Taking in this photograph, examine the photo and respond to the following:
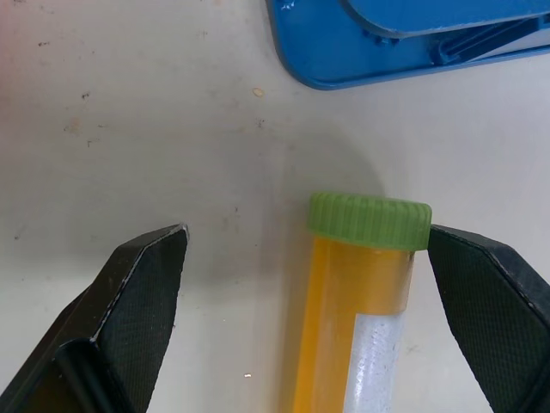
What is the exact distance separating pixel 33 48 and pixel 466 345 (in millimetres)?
134

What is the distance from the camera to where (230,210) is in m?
0.102

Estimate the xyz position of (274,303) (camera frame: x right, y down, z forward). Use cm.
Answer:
(0.0, 3.1, 10.8)

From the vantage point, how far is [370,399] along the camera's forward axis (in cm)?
9.4

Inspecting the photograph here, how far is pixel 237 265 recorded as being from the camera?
104 mm

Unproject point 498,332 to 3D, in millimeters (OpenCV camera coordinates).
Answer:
(47, 26, 69)

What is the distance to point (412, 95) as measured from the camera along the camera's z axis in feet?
0.366

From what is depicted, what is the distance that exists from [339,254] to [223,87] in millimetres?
59

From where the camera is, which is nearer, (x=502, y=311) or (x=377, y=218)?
(x=502, y=311)

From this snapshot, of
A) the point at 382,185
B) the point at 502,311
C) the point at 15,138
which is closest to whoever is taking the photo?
the point at 502,311

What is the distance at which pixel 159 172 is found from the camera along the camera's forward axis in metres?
0.097

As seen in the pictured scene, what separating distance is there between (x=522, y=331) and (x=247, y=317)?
7.1 centimetres

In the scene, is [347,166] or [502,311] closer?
[502,311]

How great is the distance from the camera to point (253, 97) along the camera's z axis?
101 mm

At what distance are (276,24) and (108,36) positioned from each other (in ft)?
0.156

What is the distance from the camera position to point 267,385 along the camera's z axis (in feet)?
0.360

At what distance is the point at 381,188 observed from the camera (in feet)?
0.365

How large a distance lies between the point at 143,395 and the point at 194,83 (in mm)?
80

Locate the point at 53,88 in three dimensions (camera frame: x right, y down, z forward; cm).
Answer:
(-6.0, -3.2, 9.1)

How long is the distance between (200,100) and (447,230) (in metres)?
0.079

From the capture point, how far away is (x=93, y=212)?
9.4 cm

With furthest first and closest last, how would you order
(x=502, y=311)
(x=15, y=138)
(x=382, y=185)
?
1. (x=382, y=185)
2. (x=15, y=138)
3. (x=502, y=311)

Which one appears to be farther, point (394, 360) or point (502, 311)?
point (394, 360)
